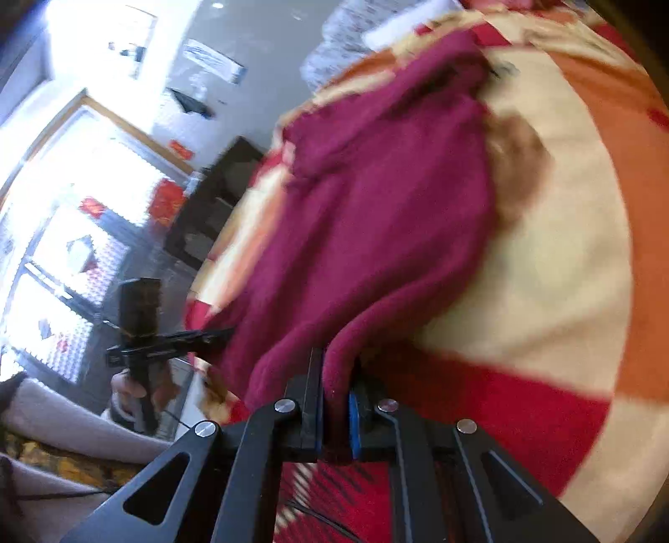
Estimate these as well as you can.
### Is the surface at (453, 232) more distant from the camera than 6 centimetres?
Yes.

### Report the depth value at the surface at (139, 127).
It's 168.9 centimetres away.

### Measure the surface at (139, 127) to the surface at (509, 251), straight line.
Roughly 304.8 centimetres in a straight line.

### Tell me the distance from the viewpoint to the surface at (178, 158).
Approximately 206.2 centimetres.

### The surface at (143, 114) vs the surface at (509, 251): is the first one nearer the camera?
No.

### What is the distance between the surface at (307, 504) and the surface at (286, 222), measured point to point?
Looks like 31.4 centimetres.

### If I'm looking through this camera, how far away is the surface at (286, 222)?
Close to 33.4 centimetres.

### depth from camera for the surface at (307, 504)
That's 11.5 centimetres.

